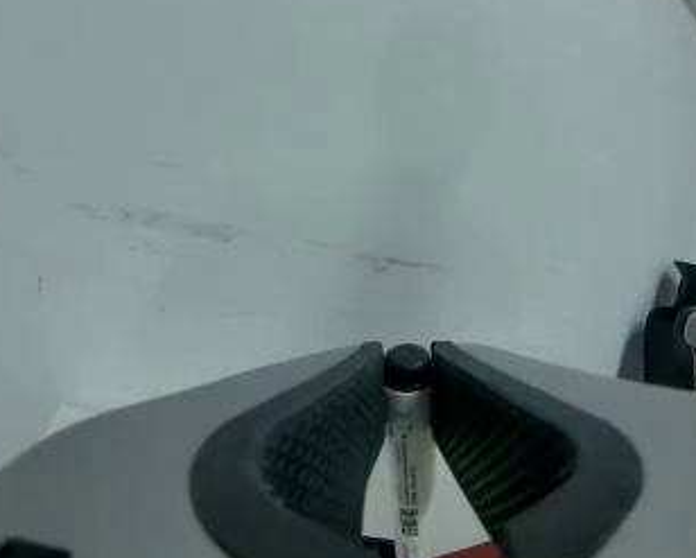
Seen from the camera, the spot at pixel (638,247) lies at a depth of 0.522 metres.
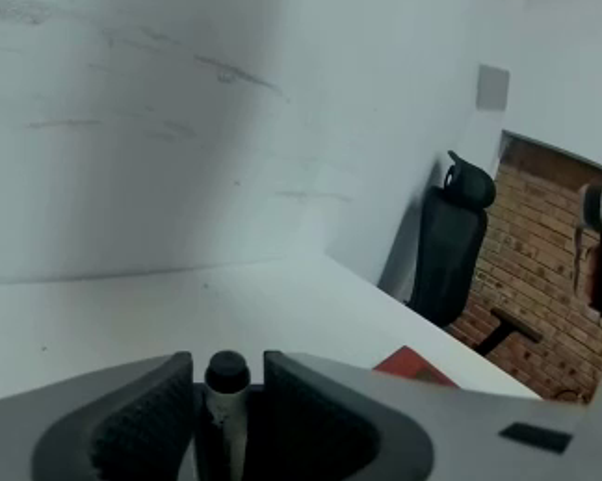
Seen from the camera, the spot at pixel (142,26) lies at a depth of 0.148 metres.
